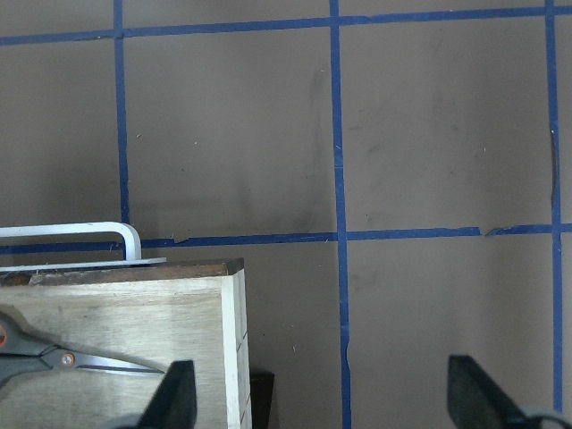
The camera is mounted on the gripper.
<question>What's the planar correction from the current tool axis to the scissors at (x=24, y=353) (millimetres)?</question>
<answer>Left: 233 mm / down: 76 mm.</answer>
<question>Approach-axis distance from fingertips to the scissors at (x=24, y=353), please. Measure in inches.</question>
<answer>About 6.9 in.</answer>
